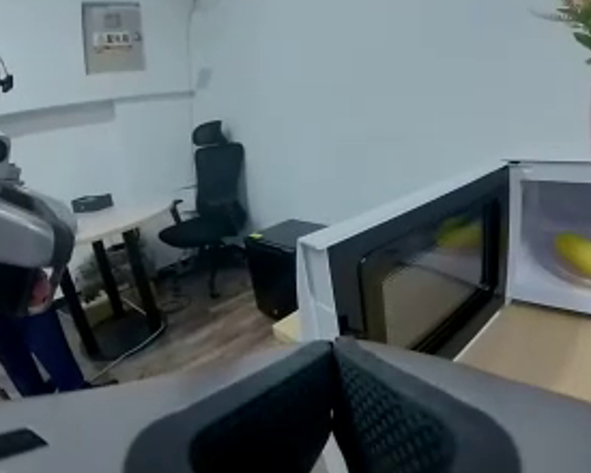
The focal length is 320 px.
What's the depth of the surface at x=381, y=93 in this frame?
4 feet
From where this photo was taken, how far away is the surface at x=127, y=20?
7 feet
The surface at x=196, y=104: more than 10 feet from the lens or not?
nope
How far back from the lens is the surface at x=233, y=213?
8 feet
